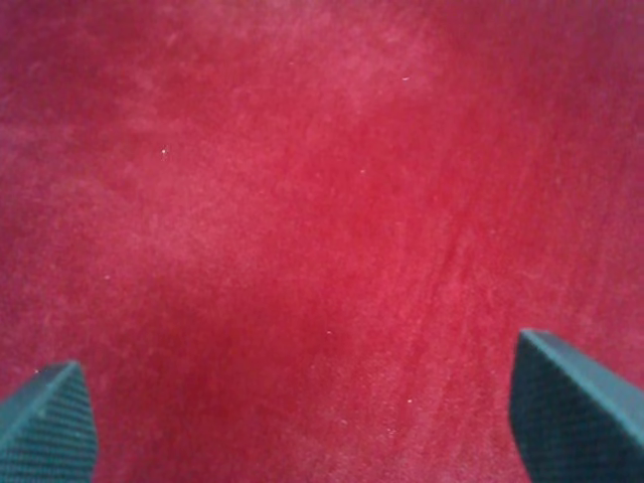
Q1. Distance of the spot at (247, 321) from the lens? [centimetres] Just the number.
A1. 38.0

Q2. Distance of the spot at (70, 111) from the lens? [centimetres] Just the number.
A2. 46.4

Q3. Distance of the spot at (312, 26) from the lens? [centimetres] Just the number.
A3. 48.3

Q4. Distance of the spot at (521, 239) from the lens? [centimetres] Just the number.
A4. 39.0

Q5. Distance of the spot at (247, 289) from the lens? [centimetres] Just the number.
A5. 38.9

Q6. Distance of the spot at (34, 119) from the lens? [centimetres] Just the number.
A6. 46.3

